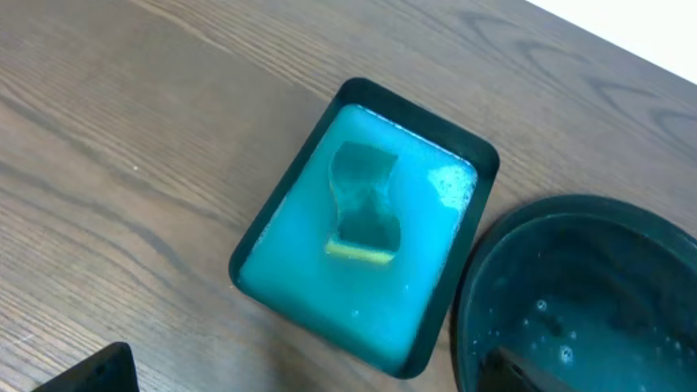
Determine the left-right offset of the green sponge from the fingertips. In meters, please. right: 0.052 meters
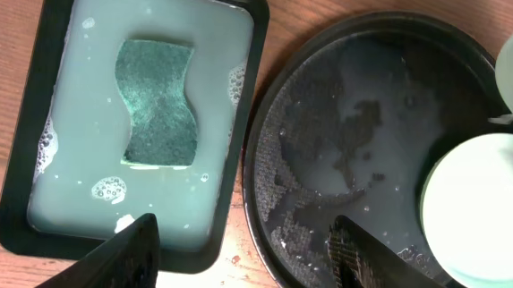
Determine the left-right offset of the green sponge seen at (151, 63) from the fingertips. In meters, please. left: 0.087 meters
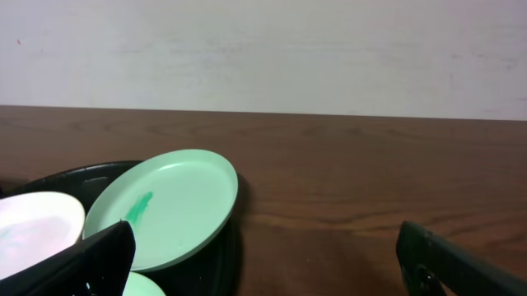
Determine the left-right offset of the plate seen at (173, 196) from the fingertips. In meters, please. left: 0.117 meters
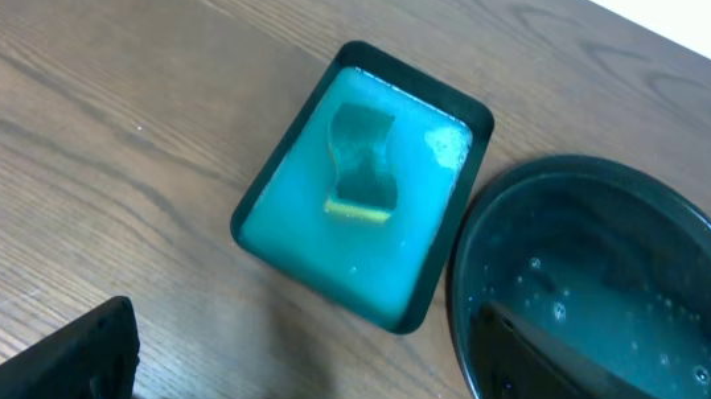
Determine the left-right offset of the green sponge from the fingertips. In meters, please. right: 0.055 meters
